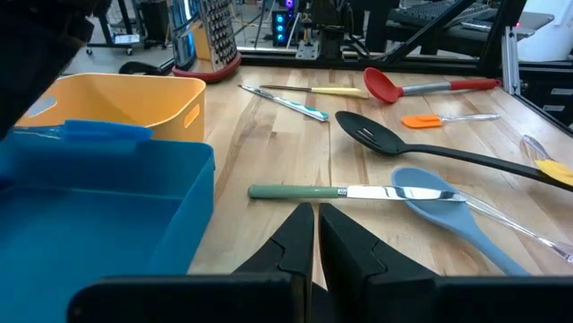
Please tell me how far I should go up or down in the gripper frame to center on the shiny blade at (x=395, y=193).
0.065 metres down.
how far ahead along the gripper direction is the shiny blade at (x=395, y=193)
0.154 metres.
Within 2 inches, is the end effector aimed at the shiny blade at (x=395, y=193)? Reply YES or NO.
NO.
